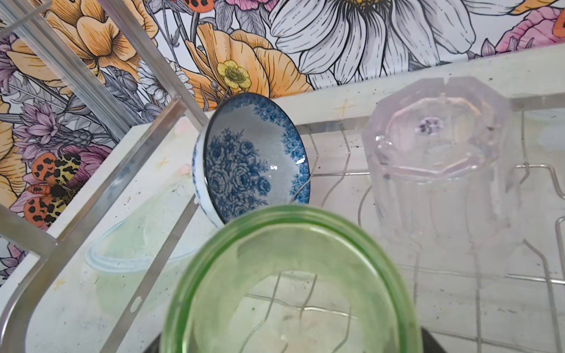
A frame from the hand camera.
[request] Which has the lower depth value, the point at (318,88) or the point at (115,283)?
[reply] the point at (115,283)
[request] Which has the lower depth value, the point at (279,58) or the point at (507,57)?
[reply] the point at (507,57)
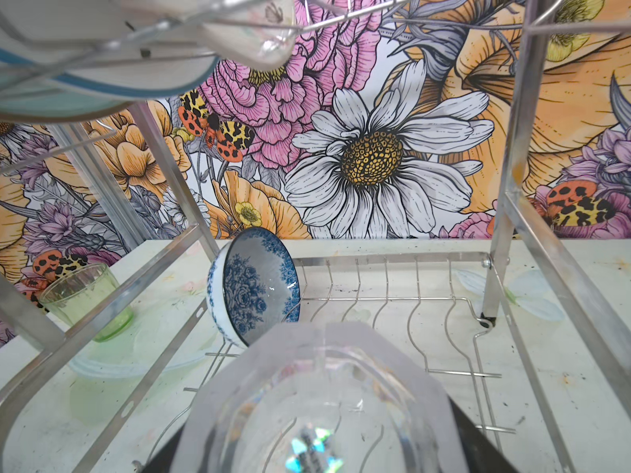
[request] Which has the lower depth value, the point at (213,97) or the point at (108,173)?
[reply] the point at (213,97)
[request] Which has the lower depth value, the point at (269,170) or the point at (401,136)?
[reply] the point at (401,136)
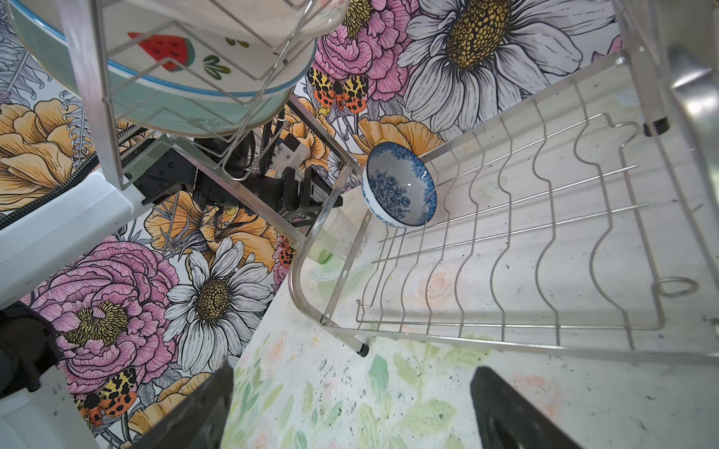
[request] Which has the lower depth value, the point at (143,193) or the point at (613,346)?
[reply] the point at (613,346)
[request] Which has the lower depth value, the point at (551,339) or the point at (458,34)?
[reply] the point at (551,339)
